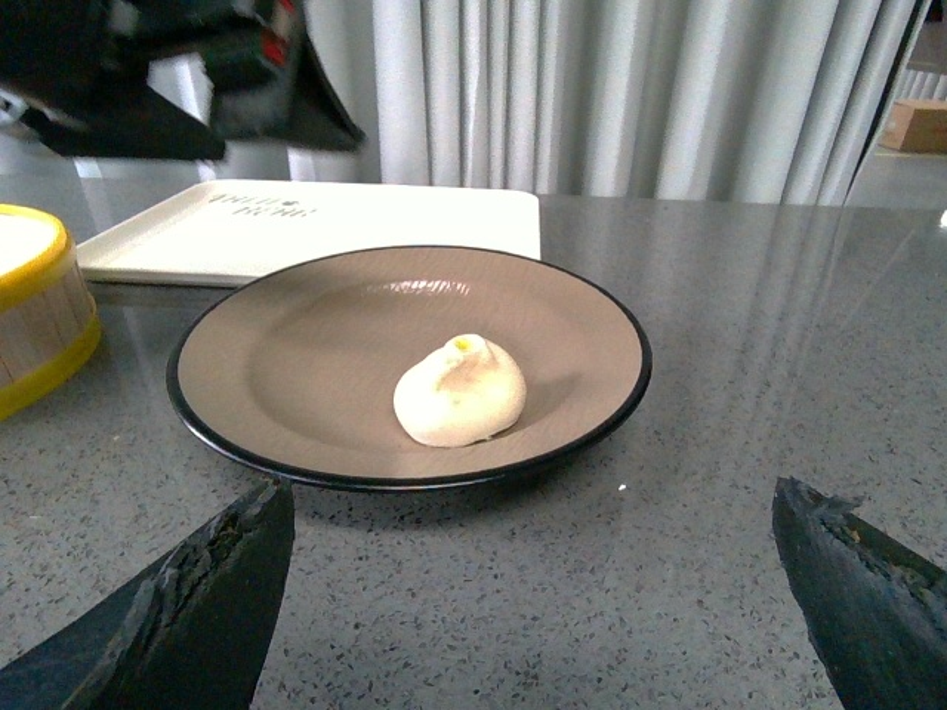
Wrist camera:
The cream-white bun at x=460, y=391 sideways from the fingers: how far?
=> 0.014 meters to the left
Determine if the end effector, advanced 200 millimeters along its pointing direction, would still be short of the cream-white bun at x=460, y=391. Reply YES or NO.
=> NO
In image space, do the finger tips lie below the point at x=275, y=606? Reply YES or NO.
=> NO
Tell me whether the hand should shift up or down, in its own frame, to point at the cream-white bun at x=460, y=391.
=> down
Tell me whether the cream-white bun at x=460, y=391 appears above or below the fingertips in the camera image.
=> above
